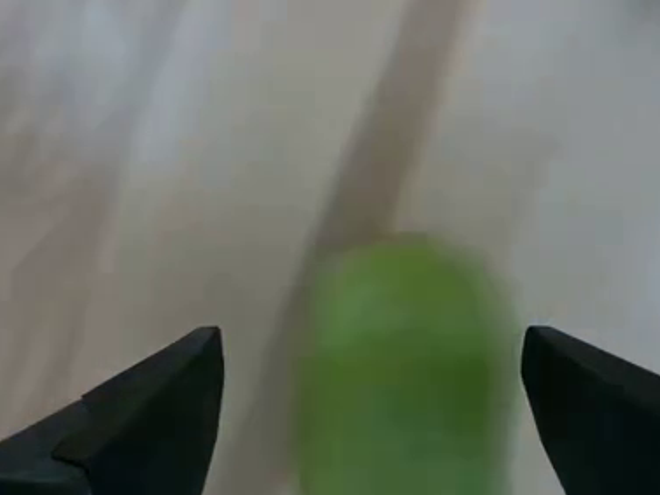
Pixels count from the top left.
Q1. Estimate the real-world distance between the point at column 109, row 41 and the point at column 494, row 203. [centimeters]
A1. 9 centimeters

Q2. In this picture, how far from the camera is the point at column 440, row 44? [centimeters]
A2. 12 centimeters

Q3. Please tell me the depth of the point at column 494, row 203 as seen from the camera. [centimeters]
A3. 13 centimeters

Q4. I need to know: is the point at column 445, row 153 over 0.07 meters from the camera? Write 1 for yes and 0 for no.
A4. 1

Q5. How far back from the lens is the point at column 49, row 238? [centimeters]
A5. 13 centimeters

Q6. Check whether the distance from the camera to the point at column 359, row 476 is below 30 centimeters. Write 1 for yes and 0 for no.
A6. 1

